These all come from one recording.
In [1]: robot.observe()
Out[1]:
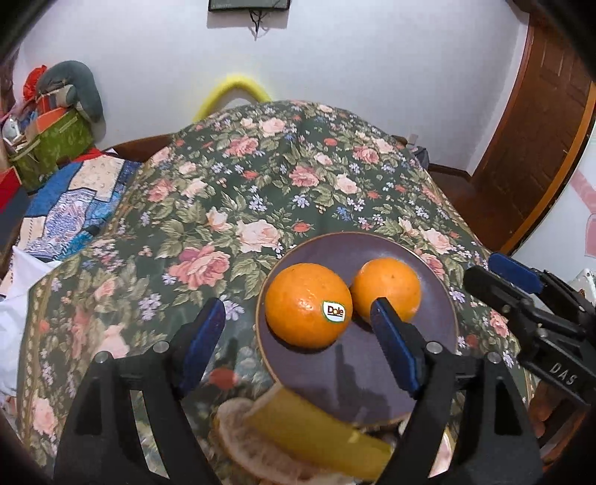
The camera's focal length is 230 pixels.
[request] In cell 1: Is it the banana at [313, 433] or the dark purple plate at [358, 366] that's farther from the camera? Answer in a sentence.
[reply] Between the banana at [313, 433] and the dark purple plate at [358, 366], the object deeper in the scene is the dark purple plate.
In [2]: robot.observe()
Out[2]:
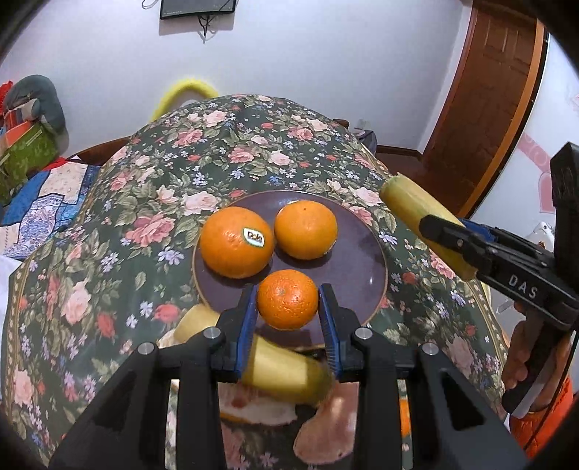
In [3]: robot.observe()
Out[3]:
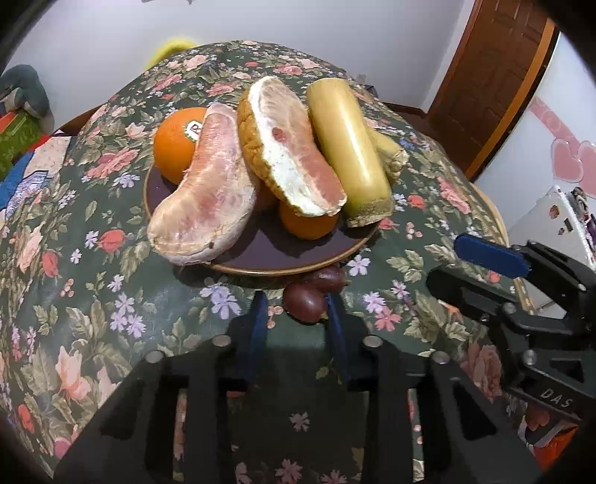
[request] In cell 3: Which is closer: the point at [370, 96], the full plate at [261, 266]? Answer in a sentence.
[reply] Measured from the camera, the closer of the point at [370, 96] and the full plate at [261, 266] is the full plate at [261, 266].
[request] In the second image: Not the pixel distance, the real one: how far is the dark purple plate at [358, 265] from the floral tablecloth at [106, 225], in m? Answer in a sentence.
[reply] In the real scene, the dark purple plate at [358, 265] and the floral tablecloth at [106, 225] are separated by 0.293 meters, point to point.
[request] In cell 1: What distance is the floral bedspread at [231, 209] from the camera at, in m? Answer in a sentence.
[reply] Relative to the camera, the floral bedspread at [231, 209] sits at a depth of 0.287 meters.
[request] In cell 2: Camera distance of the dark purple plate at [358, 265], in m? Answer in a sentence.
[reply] The dark purple plate at [358, 265] appears at a camera distance of 0.230 meters.
